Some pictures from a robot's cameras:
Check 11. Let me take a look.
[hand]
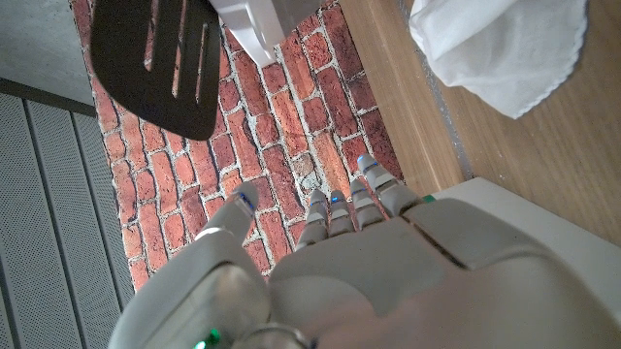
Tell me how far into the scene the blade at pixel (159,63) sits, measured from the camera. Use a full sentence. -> The camera sees the blade at pixel (159,63) at a depth of 12.4 cm.
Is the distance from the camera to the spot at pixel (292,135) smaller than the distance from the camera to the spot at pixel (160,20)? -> Nope
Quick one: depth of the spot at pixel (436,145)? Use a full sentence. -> Looking through the camera, the spot at pixel (436,145) is about 33.8 cm away.
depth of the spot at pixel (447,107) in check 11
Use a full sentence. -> The range from the camera to the spot at pixel (447,107) in check 11 is 27.6 cm.
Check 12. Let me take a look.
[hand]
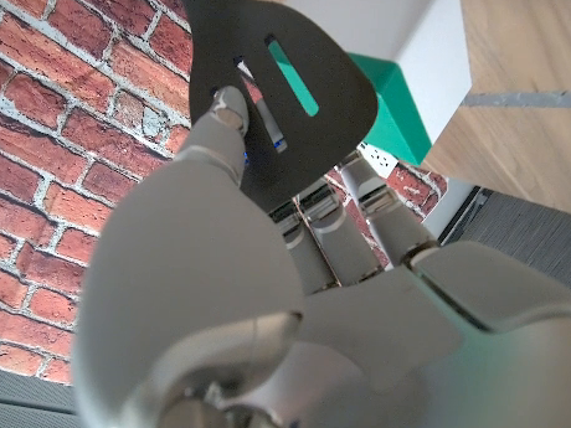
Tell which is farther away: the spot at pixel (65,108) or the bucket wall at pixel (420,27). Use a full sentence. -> Of the pair the spot at pixel (65,108) and the bucket wall at pixel (420,27), the one farther out is the spot at pixel (65,108).
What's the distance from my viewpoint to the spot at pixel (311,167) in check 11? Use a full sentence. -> The spot at pixel (311,167) in check 11 has a depth from the camera of 58.9 cm.
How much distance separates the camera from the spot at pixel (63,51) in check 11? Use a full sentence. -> The camera sees the spot at pixel (63,51) in check 11 at a depth of 108.4 cm.
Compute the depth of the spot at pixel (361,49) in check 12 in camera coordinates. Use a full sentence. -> The spot at pixel (361,49) in check 12 has a depth from the camera of 21.2 cm.
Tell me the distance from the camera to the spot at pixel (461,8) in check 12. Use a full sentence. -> The distance between the lens and the spot at pixel (461,8) in check 12 is 19.8 cm.
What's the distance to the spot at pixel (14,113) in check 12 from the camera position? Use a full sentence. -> The estimated depth of the spot at pixel (14,113) in check 12 from the camera is 48.3 cm.
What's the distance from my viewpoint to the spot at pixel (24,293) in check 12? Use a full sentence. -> Along the camera's viewing axis, the spot at pixel (24,293) in check 12 is 56.1 cm out.
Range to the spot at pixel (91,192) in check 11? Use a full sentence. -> The spot at pixel (91,192) in check 11 is at a depth of 134.1 cm.
